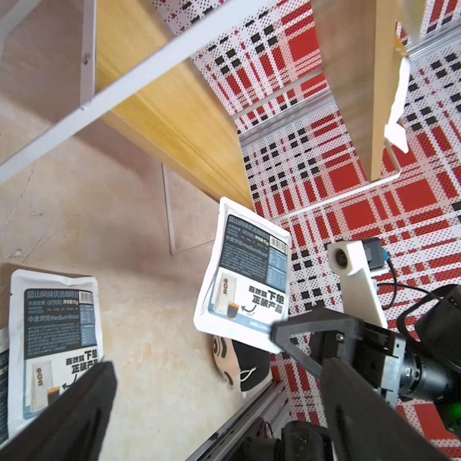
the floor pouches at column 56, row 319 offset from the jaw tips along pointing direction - 0.117 metres.
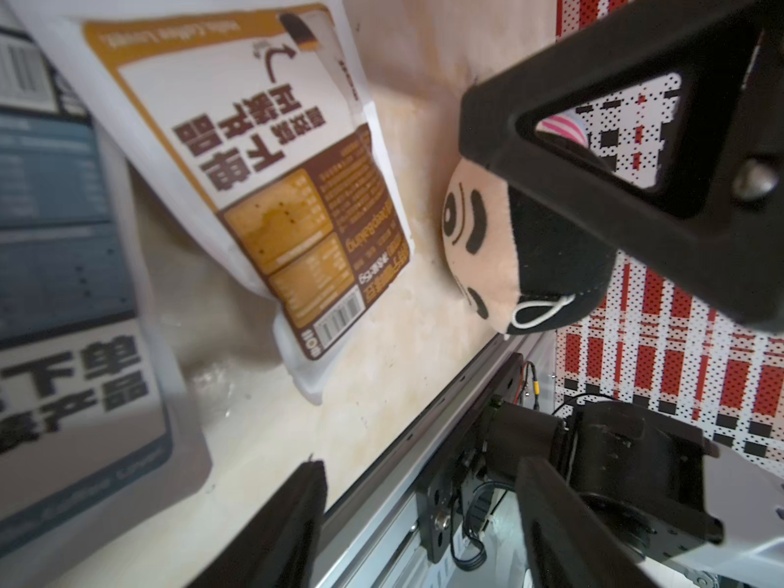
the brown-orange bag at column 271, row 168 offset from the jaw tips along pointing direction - 0.036 metres.
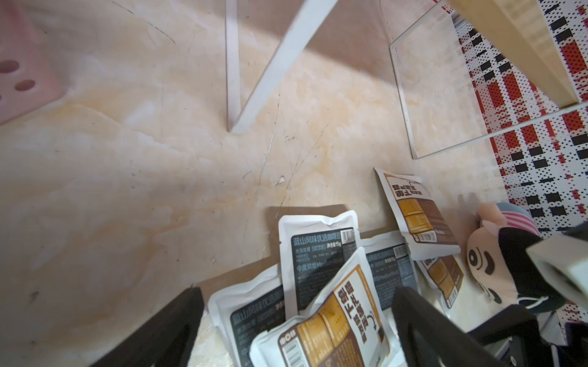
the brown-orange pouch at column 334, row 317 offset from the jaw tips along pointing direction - 0.035 metres.
